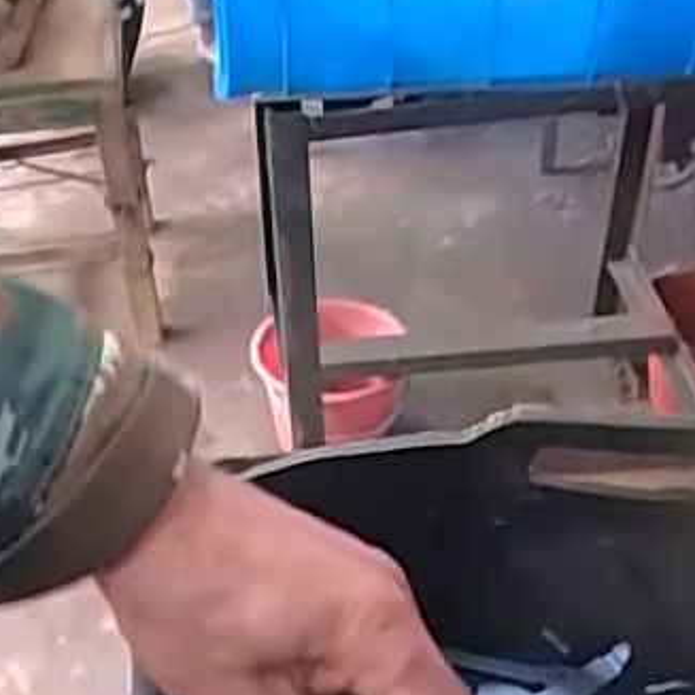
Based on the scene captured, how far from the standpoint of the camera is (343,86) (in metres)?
1.153

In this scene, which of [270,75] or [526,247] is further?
[526,247]

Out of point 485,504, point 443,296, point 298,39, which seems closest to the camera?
point 485,504

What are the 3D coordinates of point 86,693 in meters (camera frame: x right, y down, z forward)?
(-0.311, 0.412, 1.437)

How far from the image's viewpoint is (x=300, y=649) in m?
0.333

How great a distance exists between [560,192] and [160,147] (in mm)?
920

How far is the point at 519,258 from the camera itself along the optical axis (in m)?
2.241

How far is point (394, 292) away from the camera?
2.229 meters

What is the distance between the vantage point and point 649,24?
1135 millimetres

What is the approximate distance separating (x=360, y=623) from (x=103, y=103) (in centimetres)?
153.8

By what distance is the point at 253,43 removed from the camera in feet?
3.658

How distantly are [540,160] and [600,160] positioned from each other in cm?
11.4

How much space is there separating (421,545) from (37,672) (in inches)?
45.35

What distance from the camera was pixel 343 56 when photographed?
1.133 metres

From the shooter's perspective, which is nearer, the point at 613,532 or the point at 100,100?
the point at 613,532

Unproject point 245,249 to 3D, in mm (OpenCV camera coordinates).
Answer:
(-196, -188, 2330)

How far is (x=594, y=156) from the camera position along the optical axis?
7.834 feet

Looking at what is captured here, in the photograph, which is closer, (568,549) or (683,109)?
(568,549)

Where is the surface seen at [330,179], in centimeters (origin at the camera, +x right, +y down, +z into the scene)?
(-3.4, -33.3, 241.4)

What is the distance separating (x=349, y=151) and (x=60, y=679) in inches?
51.49

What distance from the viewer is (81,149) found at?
2.197 metres

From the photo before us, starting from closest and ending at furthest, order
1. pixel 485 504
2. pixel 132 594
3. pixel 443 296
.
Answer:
pixel 132 594
pixel 485 504
pixel 443 296

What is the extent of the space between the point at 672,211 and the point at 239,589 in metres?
1.865
